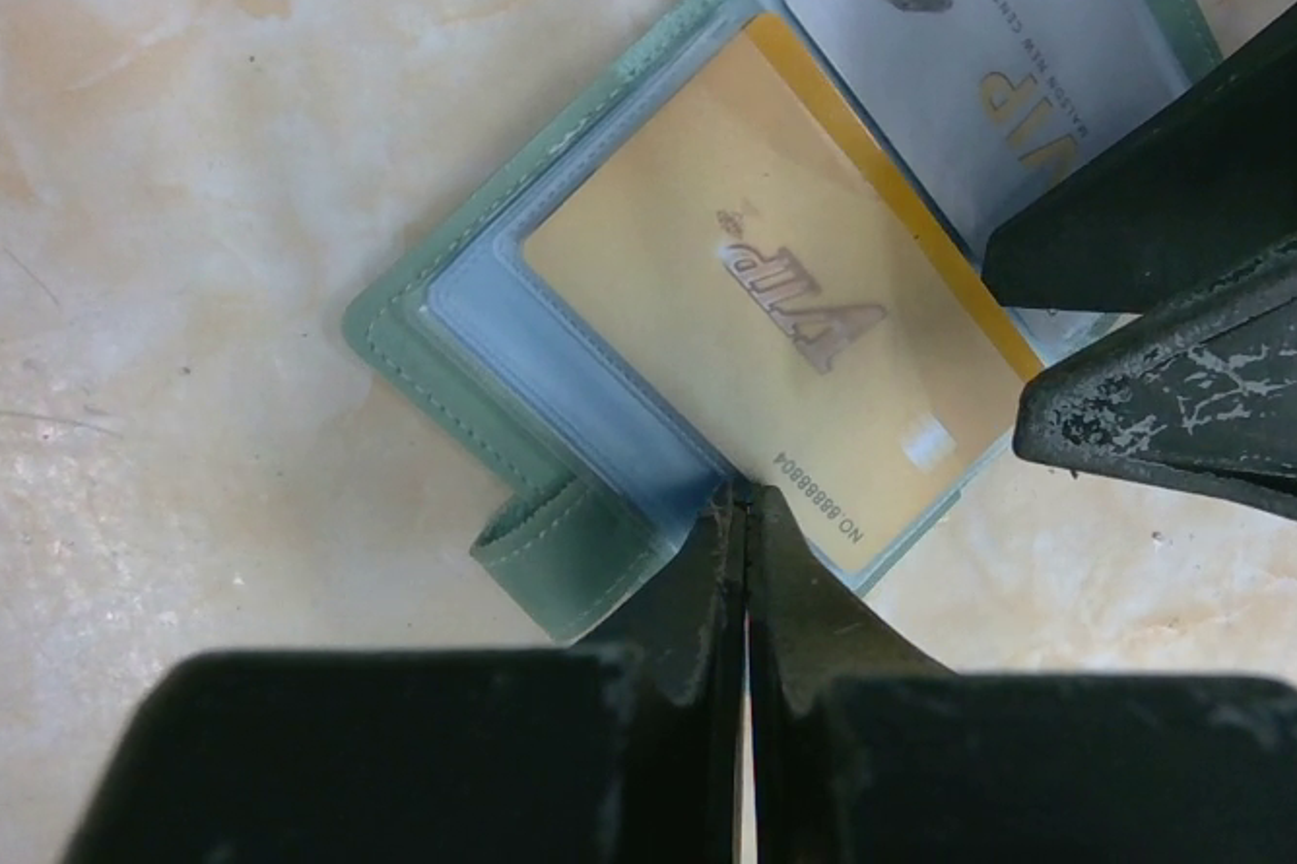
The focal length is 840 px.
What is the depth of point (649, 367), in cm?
13.7
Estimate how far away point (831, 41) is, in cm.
14.2
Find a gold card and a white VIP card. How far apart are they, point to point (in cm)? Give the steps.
Gold card: at (767, 321), depth ≈ 14.0 cm
White VIP card: at (1000, 49), depth ≈ 15.0 cm
Difference across the image ≈ 6.6 cm
Depth difference = 15.0 - 14.0 = 1.0 cm
Distance = √(difference across the image² + depth difference²) = √(6.6² + 1.0²) = 6.7 cm
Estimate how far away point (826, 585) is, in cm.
9.8
